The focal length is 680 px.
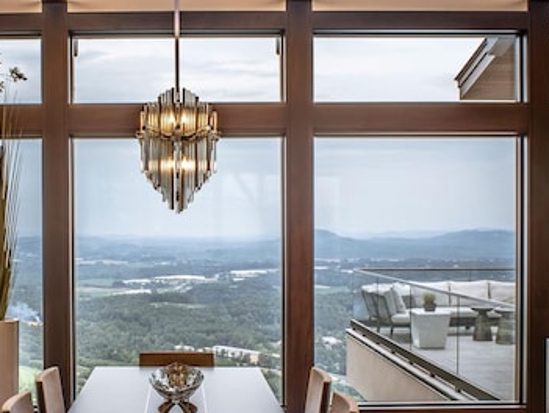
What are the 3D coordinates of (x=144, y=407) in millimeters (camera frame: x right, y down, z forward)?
(-590, 918, 3001)

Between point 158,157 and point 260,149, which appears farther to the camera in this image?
point 260,149

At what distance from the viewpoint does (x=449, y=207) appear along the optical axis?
548 cm

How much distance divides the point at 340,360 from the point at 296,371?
1.29 feet

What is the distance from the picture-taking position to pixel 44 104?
4.91 m

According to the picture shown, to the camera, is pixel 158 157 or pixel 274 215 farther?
pixel 274 215

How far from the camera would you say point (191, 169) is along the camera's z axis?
3090 millimetres

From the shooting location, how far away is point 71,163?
5.01 m

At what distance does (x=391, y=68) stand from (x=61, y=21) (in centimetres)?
248

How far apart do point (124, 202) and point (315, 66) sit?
1.76 m

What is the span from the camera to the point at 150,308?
5.15 metres

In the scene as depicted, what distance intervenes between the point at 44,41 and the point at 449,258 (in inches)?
137

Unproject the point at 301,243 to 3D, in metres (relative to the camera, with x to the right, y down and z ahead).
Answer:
(0.19, 0.28, 5.09)

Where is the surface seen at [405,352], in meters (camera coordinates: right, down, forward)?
(1.01, 1.14, 5.36)

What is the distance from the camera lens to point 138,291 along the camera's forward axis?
16.9ft

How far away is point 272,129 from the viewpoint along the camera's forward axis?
5134 millimetres

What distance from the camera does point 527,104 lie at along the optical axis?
5.43 meters

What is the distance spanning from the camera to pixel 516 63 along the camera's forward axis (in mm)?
5536

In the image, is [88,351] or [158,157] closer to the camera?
[158,157]

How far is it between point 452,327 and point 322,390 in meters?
2.34

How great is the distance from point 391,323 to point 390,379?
434mm
